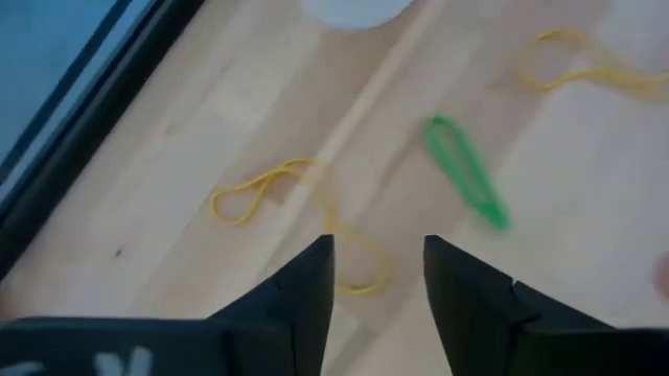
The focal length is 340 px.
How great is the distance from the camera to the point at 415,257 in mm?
192

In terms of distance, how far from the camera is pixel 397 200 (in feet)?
0.653

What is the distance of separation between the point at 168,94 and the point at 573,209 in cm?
26.9

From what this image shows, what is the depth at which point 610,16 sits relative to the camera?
0.194 m

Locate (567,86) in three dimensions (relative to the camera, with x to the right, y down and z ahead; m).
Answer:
(0.131, -0.061, 0.192)

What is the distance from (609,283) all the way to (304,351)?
18.0 cm

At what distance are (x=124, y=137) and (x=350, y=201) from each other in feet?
0.569

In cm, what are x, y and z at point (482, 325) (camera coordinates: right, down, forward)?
(2.9, 2.7, 6.8)

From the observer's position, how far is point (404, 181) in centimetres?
20.0

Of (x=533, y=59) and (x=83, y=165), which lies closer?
(x=533, y=59)

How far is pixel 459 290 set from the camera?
0.078 metres

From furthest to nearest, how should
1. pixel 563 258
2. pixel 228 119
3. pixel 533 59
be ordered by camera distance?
pixel 228 119 → pixel 533 59 → pixel 563 258

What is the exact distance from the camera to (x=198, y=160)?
22.9 cm

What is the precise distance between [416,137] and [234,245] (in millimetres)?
131

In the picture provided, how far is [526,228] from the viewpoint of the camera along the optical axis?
183 mm

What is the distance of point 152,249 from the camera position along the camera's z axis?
22.4cm
